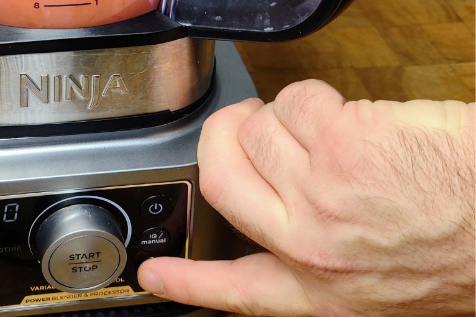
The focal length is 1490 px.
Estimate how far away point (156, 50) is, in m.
0.653
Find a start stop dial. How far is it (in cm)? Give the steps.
Pixel: (81, 247)
Opposite edges: (36, 250), (123, 243)
Size in the image = √((123 - 36)² + (250 - 243)²) = 87 px
Actual size ≈ 3.8 cm
Depth = focal length × actual size / size in the image = 1490 × 3.8 / 87 = 65.1 cm
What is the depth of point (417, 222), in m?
0.586
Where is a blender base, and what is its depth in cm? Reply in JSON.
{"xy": [25, 183], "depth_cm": 63.9}
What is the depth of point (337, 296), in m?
0.619
